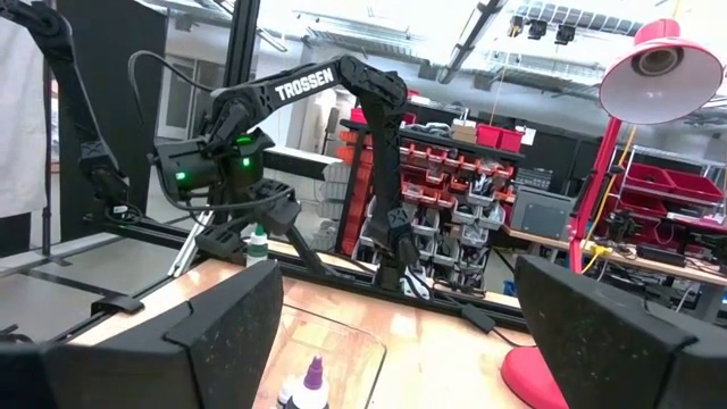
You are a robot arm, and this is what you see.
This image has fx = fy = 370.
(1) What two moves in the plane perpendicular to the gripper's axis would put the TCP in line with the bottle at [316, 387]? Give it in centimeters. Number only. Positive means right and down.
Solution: (-4.9, 17.4)
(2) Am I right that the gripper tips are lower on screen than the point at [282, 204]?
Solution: yes
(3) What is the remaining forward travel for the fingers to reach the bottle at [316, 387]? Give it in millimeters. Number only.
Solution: 118
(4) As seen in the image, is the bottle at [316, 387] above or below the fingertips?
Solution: below
